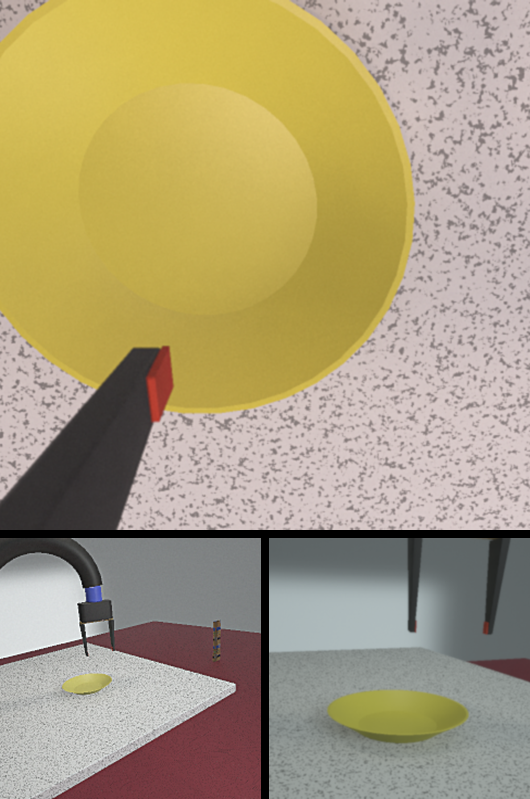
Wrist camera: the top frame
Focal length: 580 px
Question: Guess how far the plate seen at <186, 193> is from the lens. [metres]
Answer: 0.25m

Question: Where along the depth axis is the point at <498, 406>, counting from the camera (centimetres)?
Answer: 28cm

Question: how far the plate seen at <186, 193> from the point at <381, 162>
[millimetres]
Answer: 83mm

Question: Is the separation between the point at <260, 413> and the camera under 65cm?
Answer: yes

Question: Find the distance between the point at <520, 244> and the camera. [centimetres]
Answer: 25cm

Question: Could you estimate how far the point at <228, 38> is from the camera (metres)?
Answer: 0.22m

